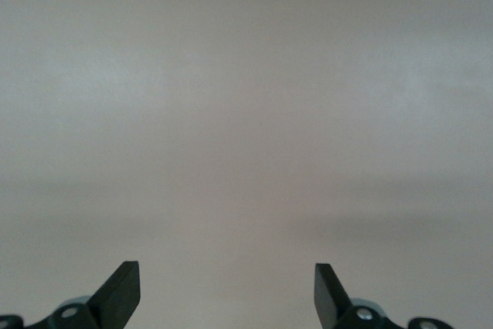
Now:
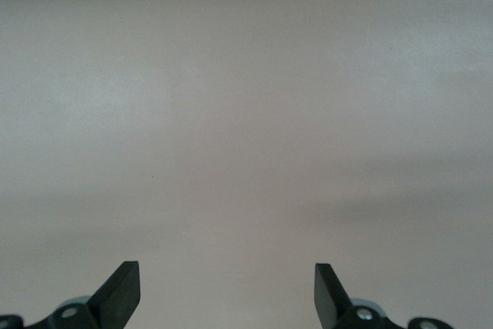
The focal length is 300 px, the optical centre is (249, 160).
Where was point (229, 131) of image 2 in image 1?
[223, 120]
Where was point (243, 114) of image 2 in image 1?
[238, 104]
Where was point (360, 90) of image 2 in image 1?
[357, 93]
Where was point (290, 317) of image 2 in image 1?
[265, 313]
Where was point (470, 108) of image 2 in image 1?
[463, 122]
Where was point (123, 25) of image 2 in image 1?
[126, 1]
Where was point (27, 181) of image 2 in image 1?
[12, 149]
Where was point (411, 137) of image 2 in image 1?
[403, 144]
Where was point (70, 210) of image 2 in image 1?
[53, 184]
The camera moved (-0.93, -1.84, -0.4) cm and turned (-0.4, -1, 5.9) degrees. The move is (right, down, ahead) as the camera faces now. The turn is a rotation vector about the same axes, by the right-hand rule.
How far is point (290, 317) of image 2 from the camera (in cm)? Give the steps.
In image 1: (265, 313)
Lens distortion: small
Without the rotation = (265, 313) rotated by (0.4, 1, -5.9) degrees = (286, 308)
Parallax in y = 308 - 317 = -9 px, too small to triangulate
Estimated depth ~ 55.8 cm
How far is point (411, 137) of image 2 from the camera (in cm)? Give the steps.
In image 1: (403, 144)
Lens distortion: small
Without the rotation = (403, 144) rotated by (0.4, 1, -5.9) degrees = (407, 126)
Parallax in y = 126 - 137 = -11 px
Pixels from centre = 126 - 160 = -34 px
Depth = (focal length * move down - pixels from centre * move ahead) / parallax = (300 * (-1.84) - (-34) * (-0.4)) / (-11) = (-552 - 13.6) / (-11) = -565.6 / (-11) = 51.4 cm
